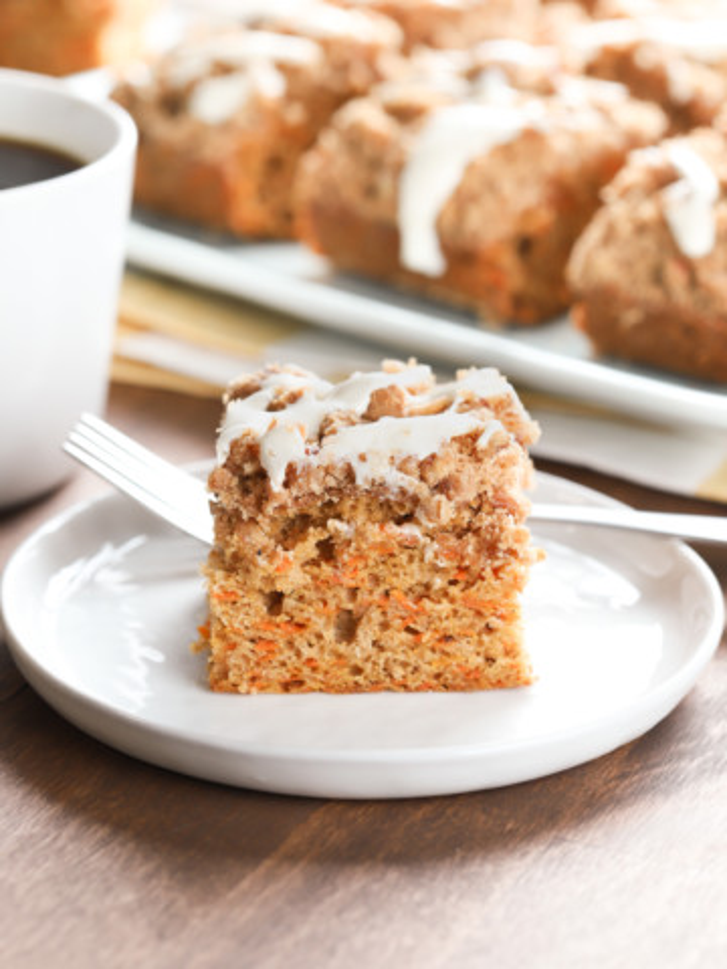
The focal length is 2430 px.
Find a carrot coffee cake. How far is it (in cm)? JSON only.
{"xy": [467, 186], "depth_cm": 62.1}
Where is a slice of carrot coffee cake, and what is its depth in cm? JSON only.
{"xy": [368, 535], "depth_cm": 45.5}
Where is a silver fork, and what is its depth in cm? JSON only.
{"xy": [142, 475], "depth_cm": 50.3}
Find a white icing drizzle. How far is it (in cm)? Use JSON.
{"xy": [362, 437], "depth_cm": 45.3}
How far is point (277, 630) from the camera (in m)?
0.460
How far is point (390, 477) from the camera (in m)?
0.451
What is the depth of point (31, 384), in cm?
53.1
